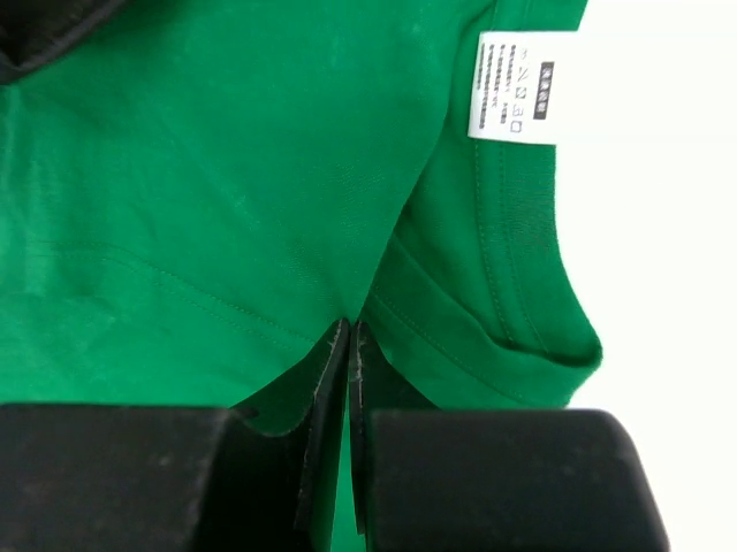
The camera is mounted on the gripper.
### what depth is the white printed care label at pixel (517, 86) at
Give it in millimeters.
It's 138 mm away.

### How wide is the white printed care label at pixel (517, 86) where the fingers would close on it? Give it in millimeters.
It measures about 28 mm.

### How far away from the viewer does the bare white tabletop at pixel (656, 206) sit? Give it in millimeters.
The depth is 144 mm.

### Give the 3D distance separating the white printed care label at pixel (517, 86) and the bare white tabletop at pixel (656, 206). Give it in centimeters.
About 5.9 cm apart.

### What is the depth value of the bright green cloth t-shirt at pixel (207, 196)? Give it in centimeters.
Depth: 17.5 cm.

